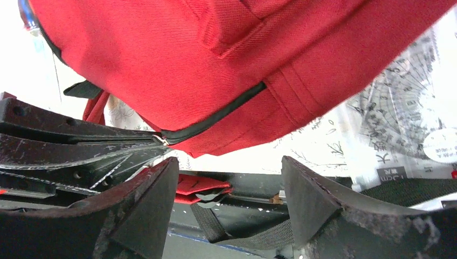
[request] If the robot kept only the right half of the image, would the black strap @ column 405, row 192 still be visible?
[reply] Yes.
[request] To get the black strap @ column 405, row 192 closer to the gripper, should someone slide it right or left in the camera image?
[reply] Left.
